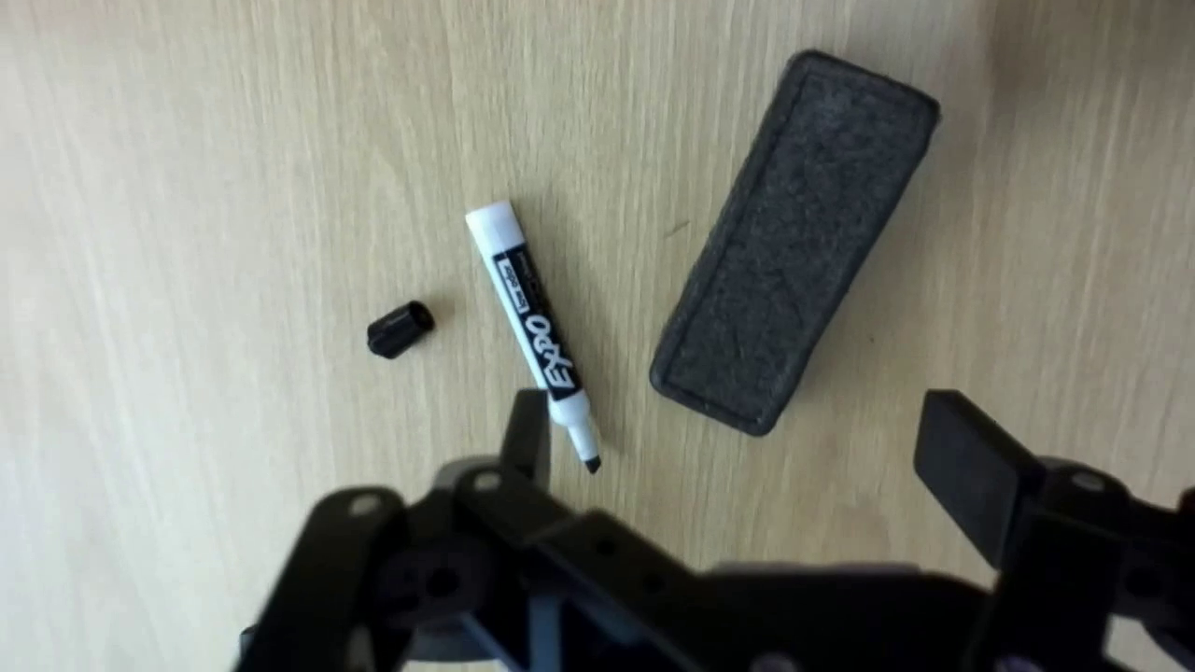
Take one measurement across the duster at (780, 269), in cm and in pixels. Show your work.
True size: about 11.9 cm
Edge pixels: (712, 418), (873, 72)
Apparent size = sqrt((873 - 712)^2 + (418 - 72)^2) = 382 px
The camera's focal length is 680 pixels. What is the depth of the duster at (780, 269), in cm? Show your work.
Depth = focal length * true size / apparent size = 680 * 11.9 / 382 = 21.2 cm
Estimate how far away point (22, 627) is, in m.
0.436
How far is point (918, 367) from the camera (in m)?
0.251
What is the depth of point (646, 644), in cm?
7.7
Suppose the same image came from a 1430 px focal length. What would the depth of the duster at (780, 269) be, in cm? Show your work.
Depth = focal length * true size / apparent size = 1430 * 11.9 / 382 = 44.5 cm
